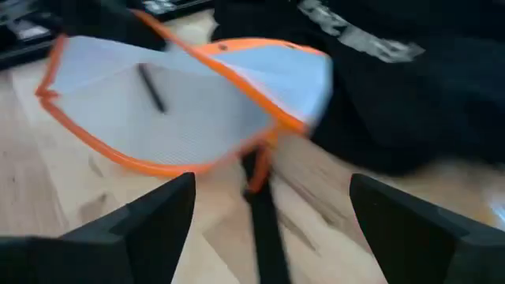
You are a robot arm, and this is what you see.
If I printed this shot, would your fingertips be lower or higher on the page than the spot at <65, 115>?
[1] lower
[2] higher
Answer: [1]
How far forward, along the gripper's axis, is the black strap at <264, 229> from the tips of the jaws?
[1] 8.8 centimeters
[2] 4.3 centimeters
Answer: [1]
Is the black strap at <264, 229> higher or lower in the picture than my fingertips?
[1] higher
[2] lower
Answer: [2]
